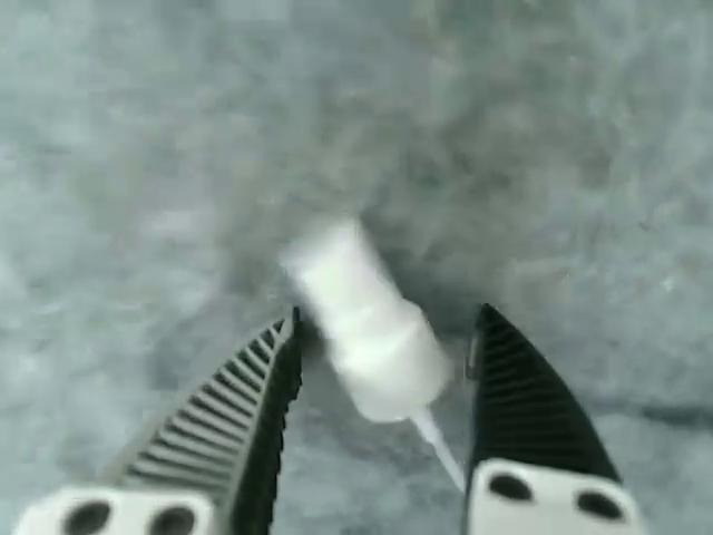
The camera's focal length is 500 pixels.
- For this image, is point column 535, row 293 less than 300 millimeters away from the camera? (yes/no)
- yes
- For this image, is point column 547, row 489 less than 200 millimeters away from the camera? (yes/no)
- yes
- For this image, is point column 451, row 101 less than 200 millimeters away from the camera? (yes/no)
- yes
